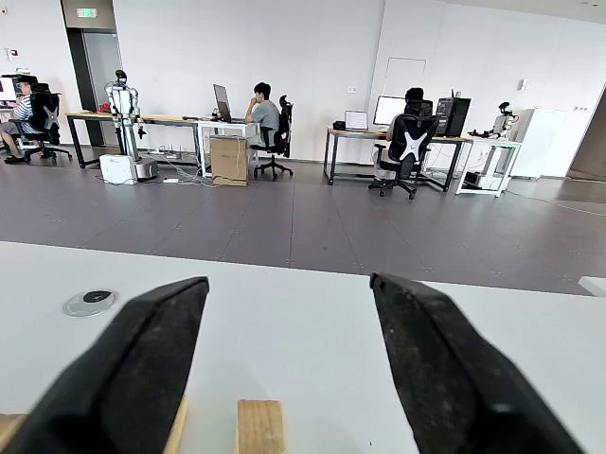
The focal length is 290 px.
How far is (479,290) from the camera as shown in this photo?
40.4 cm

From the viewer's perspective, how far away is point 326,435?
0.724 feet

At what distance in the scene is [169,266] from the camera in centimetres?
41.2

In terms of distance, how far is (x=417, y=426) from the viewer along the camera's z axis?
0.236ft

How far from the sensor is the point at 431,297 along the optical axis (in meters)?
0.07

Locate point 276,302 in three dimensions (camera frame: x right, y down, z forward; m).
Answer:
(-0.027, 0.063, 0.355)

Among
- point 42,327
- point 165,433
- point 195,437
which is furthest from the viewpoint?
point 42,327

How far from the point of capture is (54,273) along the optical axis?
384mm

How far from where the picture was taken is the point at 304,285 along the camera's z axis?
38.6cm

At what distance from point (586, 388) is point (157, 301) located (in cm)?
39.4

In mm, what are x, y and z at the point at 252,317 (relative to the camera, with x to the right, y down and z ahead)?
(-54, 76, 331)

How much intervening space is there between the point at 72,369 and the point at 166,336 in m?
0.02

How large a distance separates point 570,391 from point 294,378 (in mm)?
265

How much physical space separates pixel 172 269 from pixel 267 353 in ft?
0.67

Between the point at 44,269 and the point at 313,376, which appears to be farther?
the point at 44,269

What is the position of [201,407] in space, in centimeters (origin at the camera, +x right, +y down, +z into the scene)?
(-7.9, 12.7, 23.5)

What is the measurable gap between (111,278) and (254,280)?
0.616 ft

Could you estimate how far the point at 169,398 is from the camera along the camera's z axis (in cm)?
7.4

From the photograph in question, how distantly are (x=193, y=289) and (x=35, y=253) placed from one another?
493 mm

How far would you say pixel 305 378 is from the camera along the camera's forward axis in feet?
0.86

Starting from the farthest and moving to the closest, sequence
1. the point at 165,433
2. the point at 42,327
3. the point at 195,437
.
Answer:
the point at 42,327 → the point at 195,437 → the point at 165,433

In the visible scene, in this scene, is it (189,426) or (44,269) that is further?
(44,269)

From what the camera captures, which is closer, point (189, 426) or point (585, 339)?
point (189, 426)
